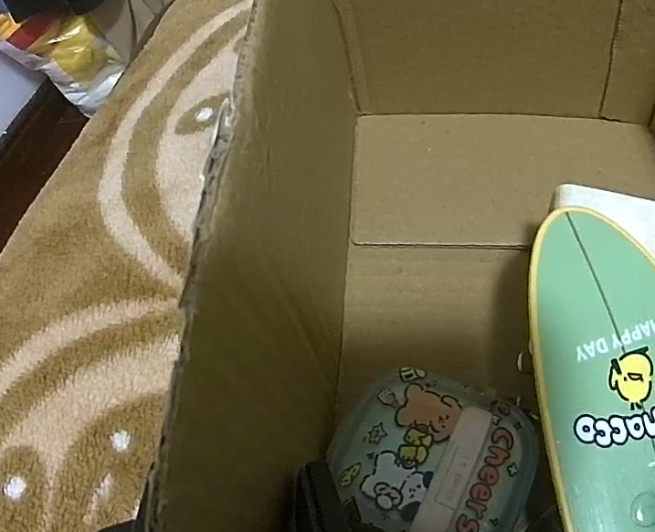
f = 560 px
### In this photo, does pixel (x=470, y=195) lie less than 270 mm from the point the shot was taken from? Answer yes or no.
Yes

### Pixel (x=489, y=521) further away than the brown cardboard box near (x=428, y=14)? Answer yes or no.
No

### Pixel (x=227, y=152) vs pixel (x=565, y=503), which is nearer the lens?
pixel (x=227, y=152)

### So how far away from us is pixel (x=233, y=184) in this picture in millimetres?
91

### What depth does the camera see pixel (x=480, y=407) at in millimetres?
143

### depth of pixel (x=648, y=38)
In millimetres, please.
180

